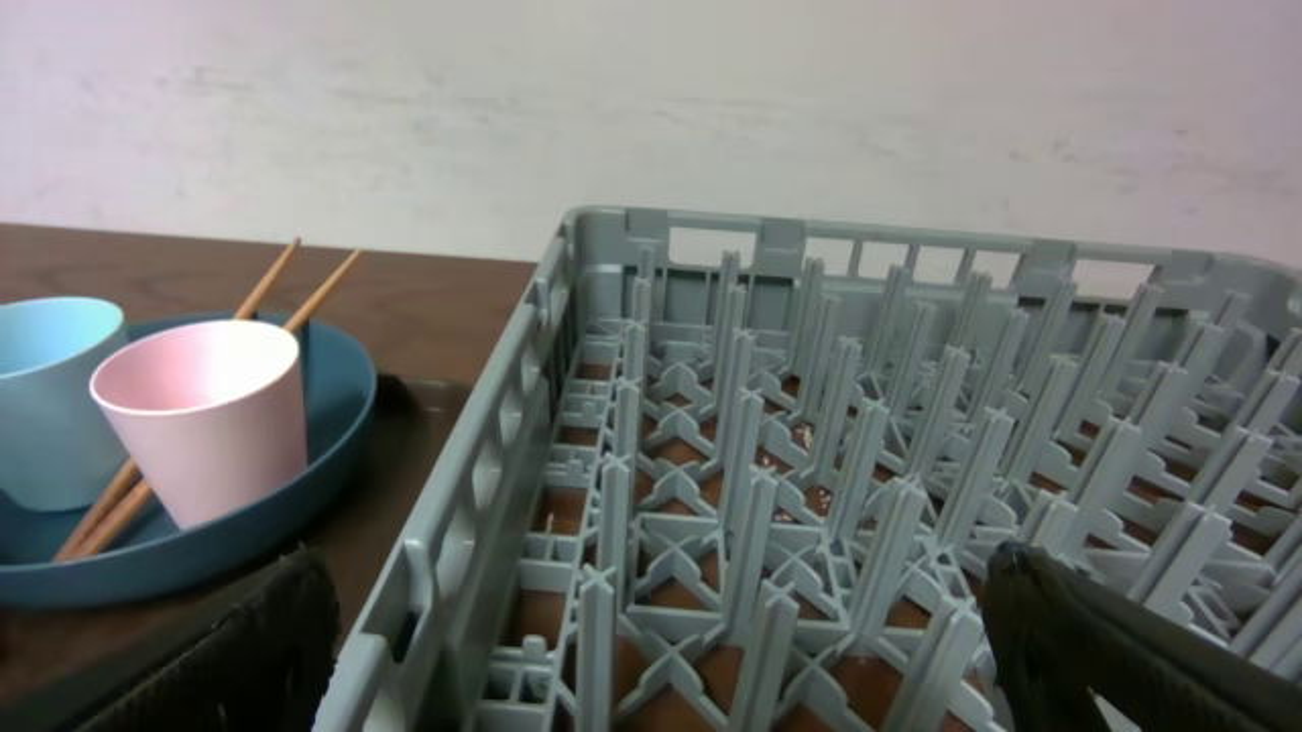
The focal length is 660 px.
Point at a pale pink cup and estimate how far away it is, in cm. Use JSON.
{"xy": [204, 415], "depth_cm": 25.5}
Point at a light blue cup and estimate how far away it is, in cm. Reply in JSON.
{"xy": [49, 387], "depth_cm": 27.4}
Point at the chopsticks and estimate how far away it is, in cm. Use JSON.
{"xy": [271, 277], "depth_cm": 42.0}
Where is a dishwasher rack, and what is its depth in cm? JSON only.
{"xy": [855, 507], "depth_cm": 30.9}
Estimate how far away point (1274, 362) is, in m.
0.397
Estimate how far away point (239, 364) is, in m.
0.305
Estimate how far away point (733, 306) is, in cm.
45.1
